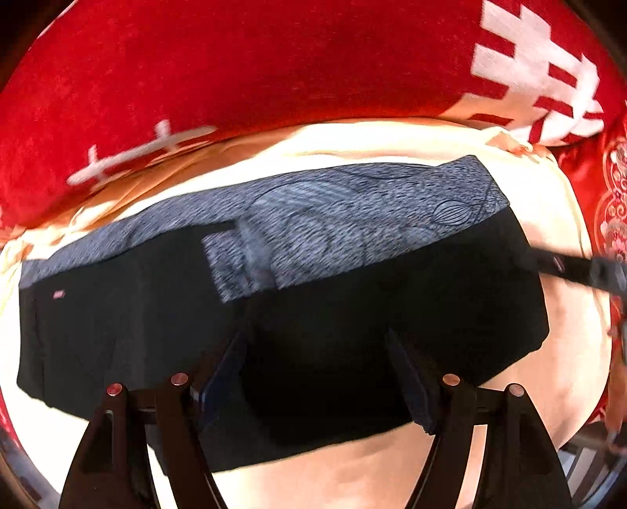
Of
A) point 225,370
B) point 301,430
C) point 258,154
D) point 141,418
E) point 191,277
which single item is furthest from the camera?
point 258,154

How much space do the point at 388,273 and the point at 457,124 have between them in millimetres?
214

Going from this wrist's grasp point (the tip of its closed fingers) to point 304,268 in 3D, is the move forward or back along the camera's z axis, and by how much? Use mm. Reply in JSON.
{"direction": "forward", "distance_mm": 27}

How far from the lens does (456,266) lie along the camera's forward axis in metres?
0.150

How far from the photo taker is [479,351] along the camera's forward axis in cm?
12.4

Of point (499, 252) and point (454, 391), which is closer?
point (454, 391)

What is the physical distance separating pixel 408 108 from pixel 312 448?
289mm

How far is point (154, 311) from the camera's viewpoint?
0.507 ft

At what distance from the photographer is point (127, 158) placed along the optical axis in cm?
14.8

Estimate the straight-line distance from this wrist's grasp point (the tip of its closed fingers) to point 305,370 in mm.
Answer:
27

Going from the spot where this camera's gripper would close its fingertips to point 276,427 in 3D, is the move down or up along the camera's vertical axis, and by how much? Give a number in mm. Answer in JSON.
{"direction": "down", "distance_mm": 63}

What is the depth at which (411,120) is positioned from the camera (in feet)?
0.664

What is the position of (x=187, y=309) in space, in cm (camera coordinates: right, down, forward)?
(-9.1, 3.1, 15.4)

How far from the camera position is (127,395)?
0.200 feet

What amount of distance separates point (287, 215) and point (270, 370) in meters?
0.101

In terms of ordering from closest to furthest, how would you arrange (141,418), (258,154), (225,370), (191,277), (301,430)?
(141,418), (225,370), (301,430), (191,277), (258,154)

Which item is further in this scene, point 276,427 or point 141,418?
point 276,427

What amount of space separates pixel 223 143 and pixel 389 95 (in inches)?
6.45

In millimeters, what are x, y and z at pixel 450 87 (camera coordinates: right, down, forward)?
(128, -169, 153)

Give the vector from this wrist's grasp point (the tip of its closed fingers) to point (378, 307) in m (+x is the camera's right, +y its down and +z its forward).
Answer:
(0.040, -0.010, 0.014)

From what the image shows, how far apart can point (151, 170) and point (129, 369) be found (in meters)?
0.193

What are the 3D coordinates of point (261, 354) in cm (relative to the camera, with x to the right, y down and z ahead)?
(-3.2, 5.3, 13.7)

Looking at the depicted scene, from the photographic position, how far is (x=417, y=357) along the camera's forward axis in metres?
0.089

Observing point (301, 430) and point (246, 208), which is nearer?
point (301, 430)

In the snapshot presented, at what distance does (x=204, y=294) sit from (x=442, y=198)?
19.5cm

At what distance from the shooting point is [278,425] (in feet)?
0.400

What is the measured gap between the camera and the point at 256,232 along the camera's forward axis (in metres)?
0.164
